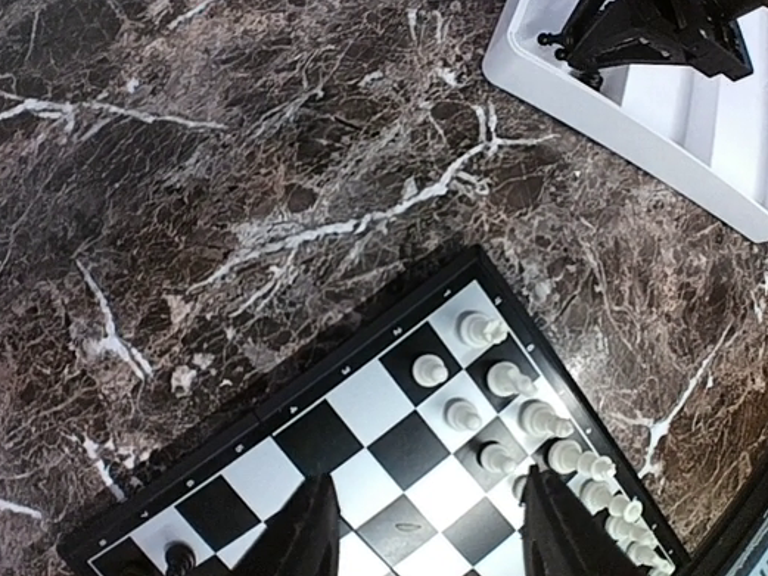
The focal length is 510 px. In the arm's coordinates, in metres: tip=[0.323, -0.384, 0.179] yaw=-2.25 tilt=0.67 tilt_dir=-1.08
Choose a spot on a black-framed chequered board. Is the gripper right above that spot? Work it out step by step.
Black-framed chequered board: pixel (426, 514)
Spot straight below the gripper: (341, 400)
Gap right in the image ≈ 0.041 m
Gap up in the image ≈ -0.063 m
Image right, in the arm's axes = (cos(yaw), sin(yaw)) = (cos(-2.25), sin(-2.25)) = (-0.628, -0.778)
Image up, in the arm's axes = (-sin(yaw), cos(yaw)) = (0.778, -0.628)
Move = gap right · image right + gap up · image up = 0.041 · (-0.628, -0.778) + (-0.063) · (0.778, -0.628) = (-0.075, 0.008) m
Goal = tip + move = (0.323, -0.384) + (-0.075, 0.008) = (0.248, -0.376) m
Length of the move = √((-0.075)² + 0.008²) = 0.075 m
Lined up (within 0.02 m)? 0.075 ≥ 0.02, so no
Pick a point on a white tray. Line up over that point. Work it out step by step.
White tray: pixel (678, 127)
Spot straight below the gripper: (341, 400)
Gap right in the image ≈ 0.241 m
Gap up in the image ≈ 0.168 m
Image right, in the arm's axes = (cos(yaw), sin(yaw)) = (cos(-2.25), sin(-2.25)) = (-0.628, -0.778)
Image up, in the arm's axes = (-sin(yaw), cos(yaw)) = (0.778, -0.628)
Move = gap right · image right + gap up · image up = 0.241 · (-0.628, -0.778) + 0.168 · (0.778, -0.628) = (-0.021, -0.293) m
Goal = tip + move = (0.323, -0.384) + (-0.021, -0.293) = (0.302, -0.677) m
Length of the move = √((-0.021)² + (-0.293)²) = 0.294 m
Lined up before moving (within 0.02 m)? 0.294 ≥ 0.02, so no
